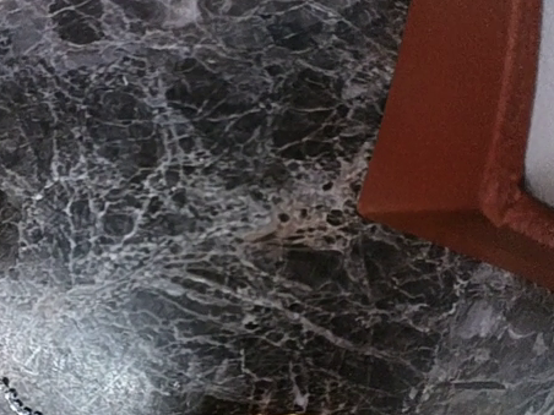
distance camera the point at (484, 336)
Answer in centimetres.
~10.0 centimetres

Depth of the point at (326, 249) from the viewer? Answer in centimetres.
~9.8 centimetres

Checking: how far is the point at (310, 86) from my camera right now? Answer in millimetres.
~98 millimetres

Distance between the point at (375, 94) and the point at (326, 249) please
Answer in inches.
~1.5 inches

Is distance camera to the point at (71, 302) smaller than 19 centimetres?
Yes

